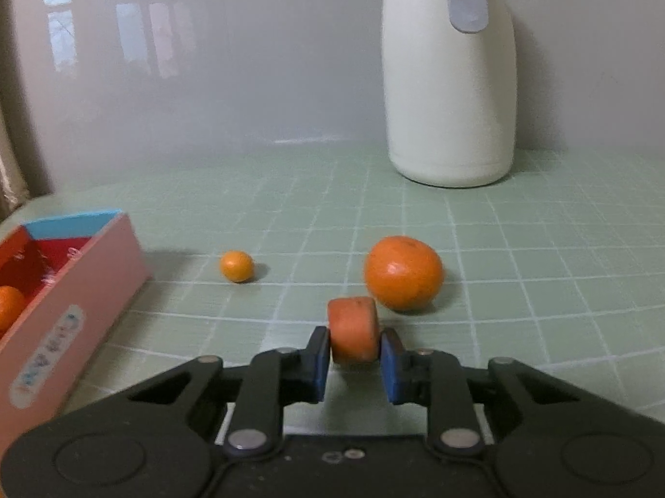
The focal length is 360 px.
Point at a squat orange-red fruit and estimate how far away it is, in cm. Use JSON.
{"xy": [402, 269], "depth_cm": 17.7}
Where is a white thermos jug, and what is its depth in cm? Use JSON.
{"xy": [448, 38], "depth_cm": 24.5}
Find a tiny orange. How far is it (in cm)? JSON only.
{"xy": [235, 265], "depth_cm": 22.8}
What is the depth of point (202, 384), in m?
0.075
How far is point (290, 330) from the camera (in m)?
0.197
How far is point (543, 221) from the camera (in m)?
0.264
